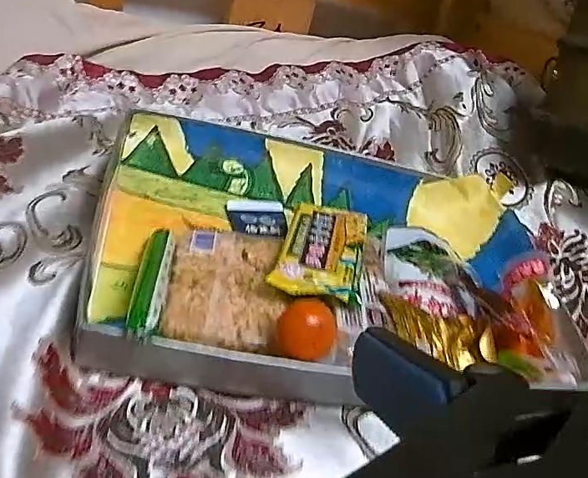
**how far is it the spot at (22, 373) to the spot at (430, 52)
A. 0.325 m B. 0.634 m**
B.

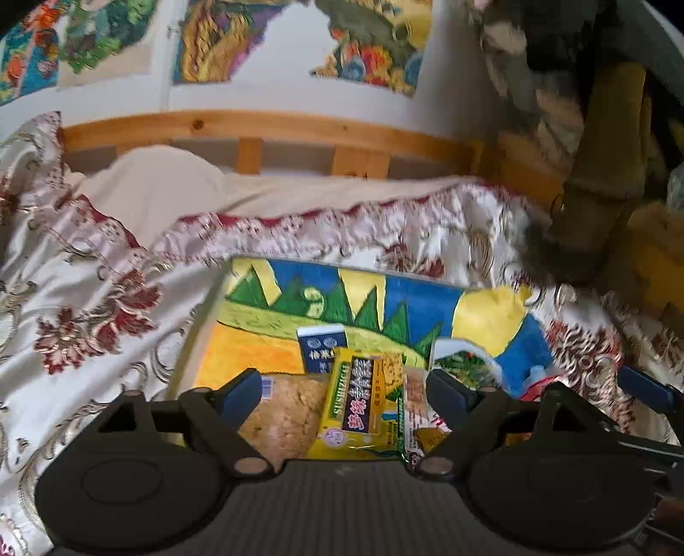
**how far is it the spot at (98, 312) to the spot at (250, 98)
A. 1.128 m B. 0.233 m C. 0.513 m**
C.

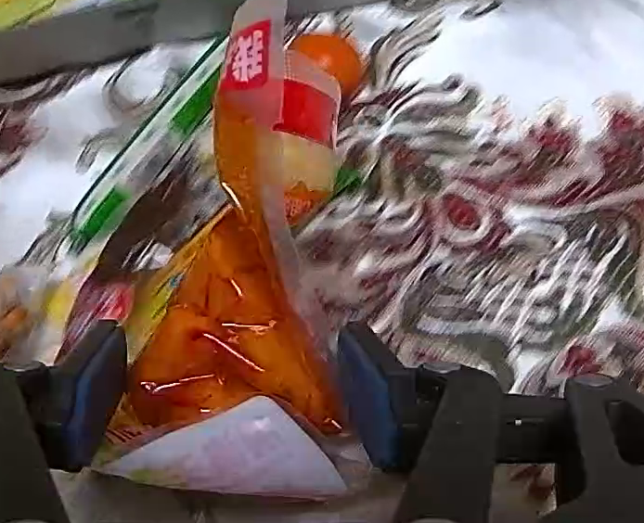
**how far is it the spot at (528, 352) to the spot at (612, 349)
A. 0.082 m B. 0.043 m C. 0.023 m D. 0.156 m**
C.

